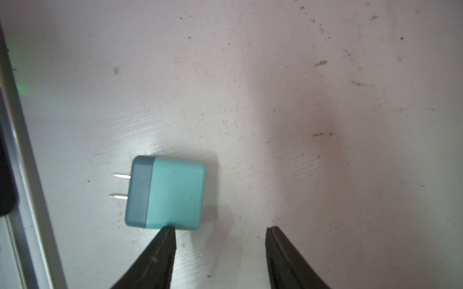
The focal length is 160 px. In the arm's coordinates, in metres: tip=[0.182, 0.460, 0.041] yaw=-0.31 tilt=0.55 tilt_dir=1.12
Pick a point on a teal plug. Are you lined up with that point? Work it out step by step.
Teal plug: pixel (173, 193)
Going straight down, the gripper lands at: (222, 219)
Error right in the picture ≈ -0.033 m
Error up in the picture ≈ 0.023 m
Picture right, in the arm's axes = (cos(yaw), sin(yaw)) = (cos(-0.31), sin(-0.31)) = (0.952, -0.305)
Picture up, in the arm's axes = (-sin(yaw), cos(yaw)) = (0.305, 0.952)
Move = error right × picture right + error up × picture up = -0.033 × (0.952, -0.305) + 0.023 × (0.305, 0.952) = (-0.024, 0.032) m
Goal = tip + move = (0.182, 0.460) + (-0.024, 0.032) = (0.158, 0.492) m
Distance to move = √((-0.024)² + 0.032²) = 0.040 m
Lined up (within 0.02 m)? 0.040 ≥ 0.02, so no
